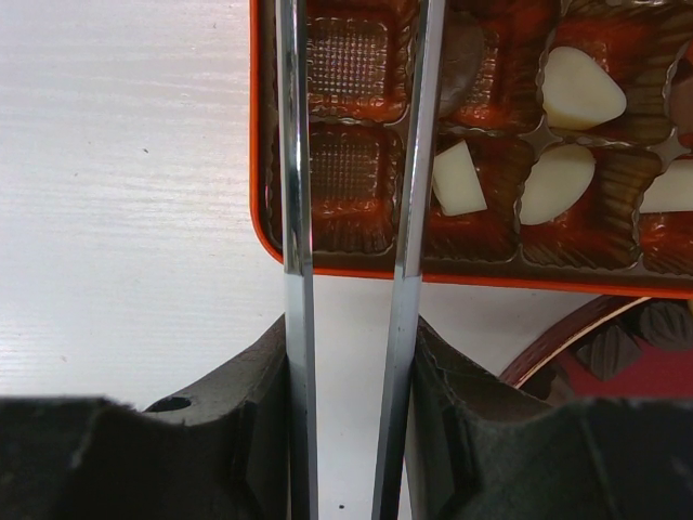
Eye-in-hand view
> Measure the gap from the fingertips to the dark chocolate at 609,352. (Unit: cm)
approximately 13.1 cm
